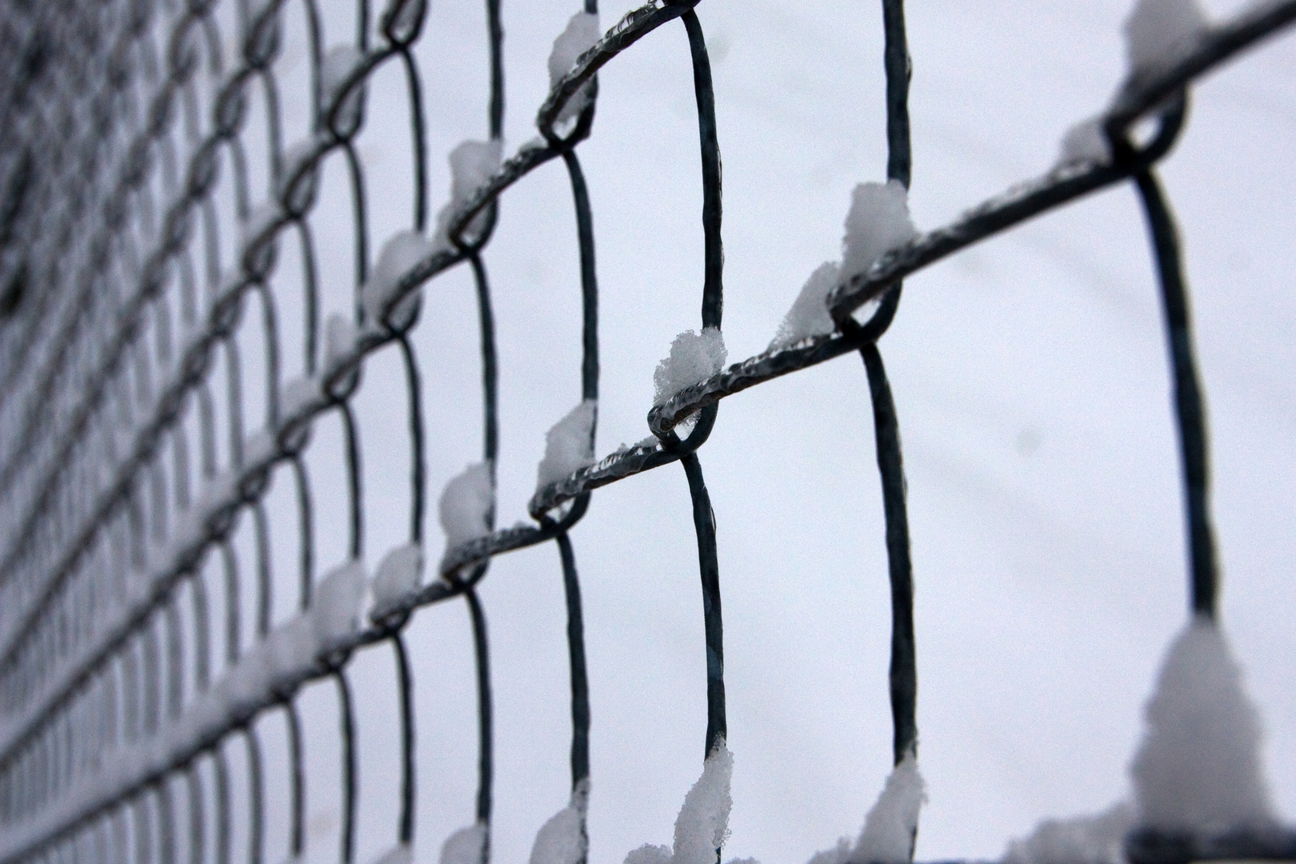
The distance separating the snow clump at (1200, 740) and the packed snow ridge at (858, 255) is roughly 0.091 meters.
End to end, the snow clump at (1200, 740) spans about 0.024 meters.
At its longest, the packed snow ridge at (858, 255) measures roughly 0.031 meters.
